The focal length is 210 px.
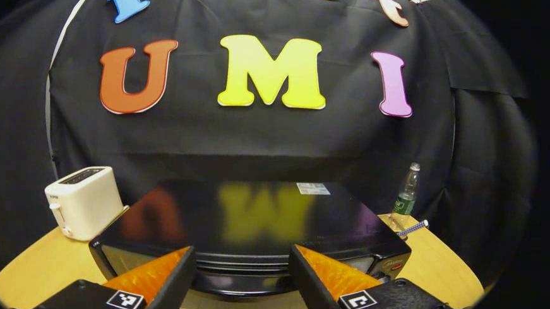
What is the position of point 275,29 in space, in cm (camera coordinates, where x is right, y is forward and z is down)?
(2.1, 56.4, -48.2)

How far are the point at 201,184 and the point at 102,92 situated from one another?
608mm

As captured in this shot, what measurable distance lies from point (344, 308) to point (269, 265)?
87 millimetres

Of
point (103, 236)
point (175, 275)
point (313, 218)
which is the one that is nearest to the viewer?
point (175, 275)

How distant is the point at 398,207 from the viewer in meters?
0.47

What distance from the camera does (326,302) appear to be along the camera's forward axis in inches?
2.68

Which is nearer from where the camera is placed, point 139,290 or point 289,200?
point 139,290

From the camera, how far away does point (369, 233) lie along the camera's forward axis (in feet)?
0.59

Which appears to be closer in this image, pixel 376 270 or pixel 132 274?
pixel 132 274

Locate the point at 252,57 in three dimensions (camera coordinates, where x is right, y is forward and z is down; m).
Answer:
(-0.058, 0.564, -0.349)

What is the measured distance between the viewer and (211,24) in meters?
0.53

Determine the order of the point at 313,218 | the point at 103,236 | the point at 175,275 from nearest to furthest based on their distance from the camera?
the point at 175,275 < the point at 103,236 < the point at 313,218

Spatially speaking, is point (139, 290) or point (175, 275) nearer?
point (139, 290)

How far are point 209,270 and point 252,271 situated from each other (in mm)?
34

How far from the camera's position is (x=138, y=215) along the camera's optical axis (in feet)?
0.57

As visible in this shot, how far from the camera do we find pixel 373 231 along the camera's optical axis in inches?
7.25

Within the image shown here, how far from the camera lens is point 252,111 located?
58.3cm

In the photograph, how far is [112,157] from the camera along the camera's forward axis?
1.701 feet

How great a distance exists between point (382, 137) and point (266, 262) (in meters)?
0.68

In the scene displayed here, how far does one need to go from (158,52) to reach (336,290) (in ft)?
2.49

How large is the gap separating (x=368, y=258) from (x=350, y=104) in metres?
0.59

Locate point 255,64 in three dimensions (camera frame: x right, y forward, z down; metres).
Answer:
(-0.051, 0.568, -0.318)

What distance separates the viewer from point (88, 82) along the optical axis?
457mm
